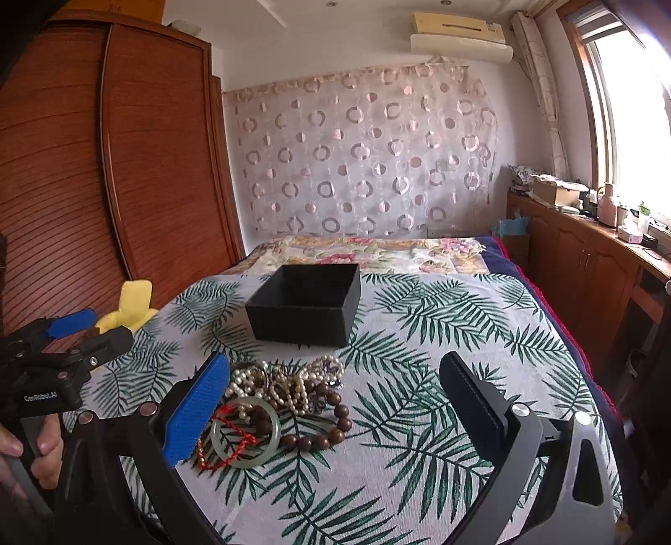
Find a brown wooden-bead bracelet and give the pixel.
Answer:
(331, 423)

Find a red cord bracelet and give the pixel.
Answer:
(217, 445)

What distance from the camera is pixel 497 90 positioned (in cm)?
137.2

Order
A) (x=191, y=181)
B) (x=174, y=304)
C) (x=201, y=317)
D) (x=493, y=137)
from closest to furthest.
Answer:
(x=201, y=317) < (x=174, y=304) < (x=191, y=181) < (x=493, y=137)

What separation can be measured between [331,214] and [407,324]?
1.99 metres

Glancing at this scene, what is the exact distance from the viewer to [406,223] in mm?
2112

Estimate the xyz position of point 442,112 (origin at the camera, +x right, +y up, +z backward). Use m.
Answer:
(0.866, 1.362, -1.608)

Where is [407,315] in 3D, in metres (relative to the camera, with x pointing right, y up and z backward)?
(0.101, -0.045, -0.349)

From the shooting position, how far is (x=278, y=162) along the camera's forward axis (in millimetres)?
2078

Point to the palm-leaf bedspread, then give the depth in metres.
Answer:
[440, 318], 0.331 metres

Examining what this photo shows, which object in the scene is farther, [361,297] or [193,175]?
[193,175]

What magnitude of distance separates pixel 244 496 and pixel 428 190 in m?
2.20

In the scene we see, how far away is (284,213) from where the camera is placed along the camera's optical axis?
228.1cm

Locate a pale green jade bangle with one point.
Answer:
(246, 431)

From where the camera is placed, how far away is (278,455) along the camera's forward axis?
0.18 meters

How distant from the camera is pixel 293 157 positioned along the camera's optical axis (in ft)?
6.68

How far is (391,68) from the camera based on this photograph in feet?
4.99

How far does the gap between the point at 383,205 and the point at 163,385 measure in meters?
2.09

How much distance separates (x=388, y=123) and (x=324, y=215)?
0.98 meters

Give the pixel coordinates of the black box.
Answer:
(303,306)

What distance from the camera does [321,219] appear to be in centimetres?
224.8

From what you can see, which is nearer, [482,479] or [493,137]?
[482,479]
